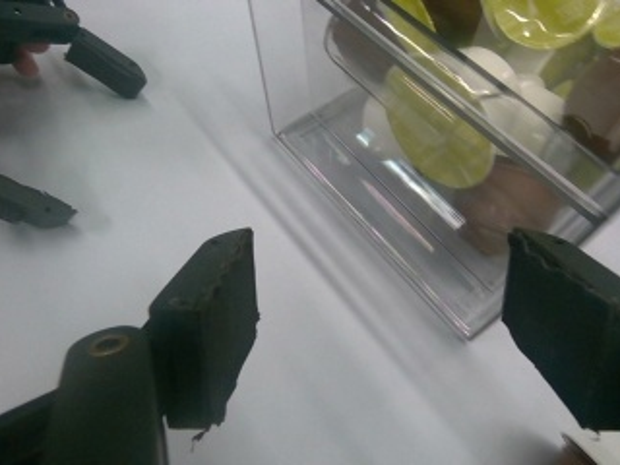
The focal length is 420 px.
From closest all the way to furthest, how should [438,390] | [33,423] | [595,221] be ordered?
[33,423] → [595,221] → [438,390]

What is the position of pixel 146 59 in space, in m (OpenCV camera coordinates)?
(-0.107, -0.115, 0.286)

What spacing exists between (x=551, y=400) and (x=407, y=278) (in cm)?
8.0

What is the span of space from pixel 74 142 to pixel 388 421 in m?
0.229

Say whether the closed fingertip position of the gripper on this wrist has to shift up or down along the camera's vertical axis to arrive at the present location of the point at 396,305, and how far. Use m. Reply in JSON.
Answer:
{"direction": "down", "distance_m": 0.028}

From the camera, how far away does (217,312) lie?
75 mm

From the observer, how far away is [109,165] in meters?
0.245

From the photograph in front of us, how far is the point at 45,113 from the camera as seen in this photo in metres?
0.267

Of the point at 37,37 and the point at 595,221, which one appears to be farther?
the point at 37,37

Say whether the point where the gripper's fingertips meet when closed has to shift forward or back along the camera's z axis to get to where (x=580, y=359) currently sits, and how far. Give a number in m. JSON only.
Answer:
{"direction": "back", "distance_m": 0.040}

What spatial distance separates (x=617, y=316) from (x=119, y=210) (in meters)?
0.225

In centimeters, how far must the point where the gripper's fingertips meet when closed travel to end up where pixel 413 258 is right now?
10.1

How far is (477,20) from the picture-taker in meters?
0.185

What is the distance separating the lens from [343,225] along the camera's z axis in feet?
0.713

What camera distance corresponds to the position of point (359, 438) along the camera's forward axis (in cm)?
17.0

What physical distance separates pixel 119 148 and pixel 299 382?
0.169 metres

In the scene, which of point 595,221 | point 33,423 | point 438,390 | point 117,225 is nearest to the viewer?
point 33,423

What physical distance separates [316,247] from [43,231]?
5.53 inches

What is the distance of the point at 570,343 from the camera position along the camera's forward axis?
7.4 centimetres

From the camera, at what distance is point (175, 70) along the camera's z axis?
279 mm

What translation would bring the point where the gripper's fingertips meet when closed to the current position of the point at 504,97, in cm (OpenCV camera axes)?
(3.8, -4.5, 0.5)

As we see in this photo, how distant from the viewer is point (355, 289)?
200mm

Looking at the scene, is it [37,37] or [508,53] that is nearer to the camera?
[508,53]

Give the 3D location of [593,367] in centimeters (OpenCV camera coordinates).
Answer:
(4.9, 2.3, 6.8)

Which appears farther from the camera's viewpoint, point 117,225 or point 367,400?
point 117,225

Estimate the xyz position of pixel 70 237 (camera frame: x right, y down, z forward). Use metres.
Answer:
(-0.121, 0.002, 0.224)

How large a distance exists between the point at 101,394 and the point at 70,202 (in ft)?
0.675
